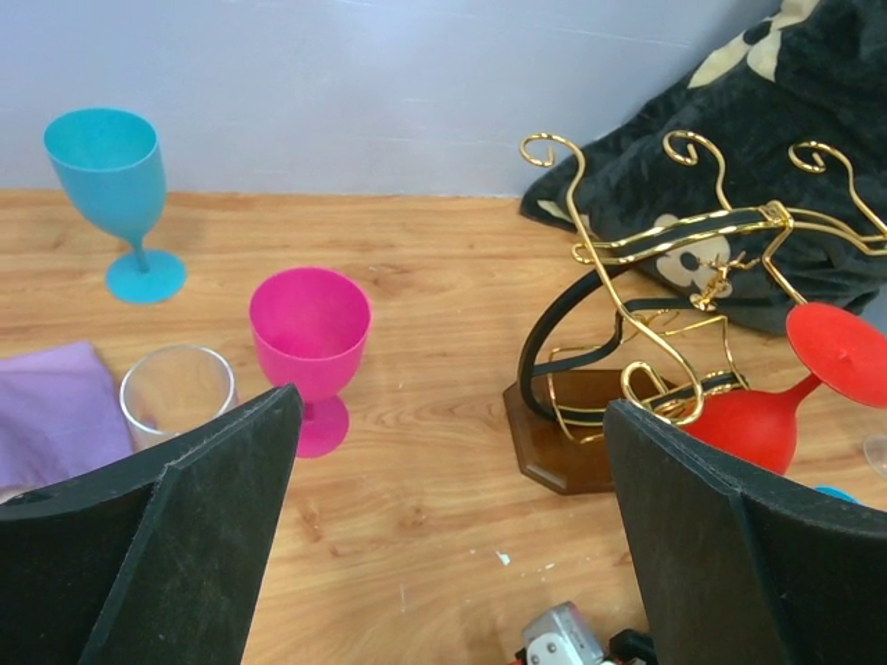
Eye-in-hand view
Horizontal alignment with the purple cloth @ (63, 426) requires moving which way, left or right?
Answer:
left
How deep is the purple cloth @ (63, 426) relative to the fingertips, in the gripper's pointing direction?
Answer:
approximately 12.7 cm
